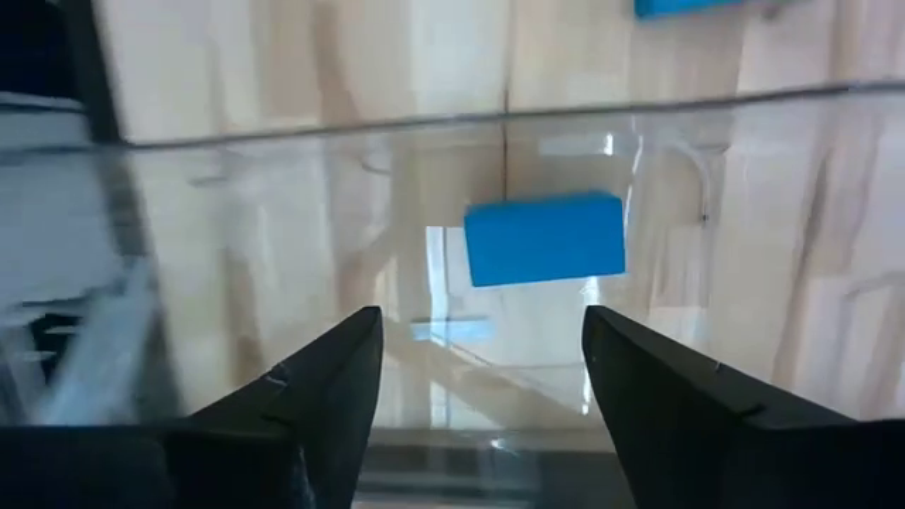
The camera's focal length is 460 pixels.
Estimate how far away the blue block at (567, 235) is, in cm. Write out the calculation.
True size ≈ 6.0 cm
Edge pixels: (466, 246), (623, 230)
Apparent size = √((623 - 466)² + (246 - 230)²) = 158 px
Distance from the camera = focal length × true size / apparent size = 460 × 6.0 / 158 = 17.5 cm
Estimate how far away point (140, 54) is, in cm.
20.7
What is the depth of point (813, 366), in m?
0.21
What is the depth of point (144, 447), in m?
0.03
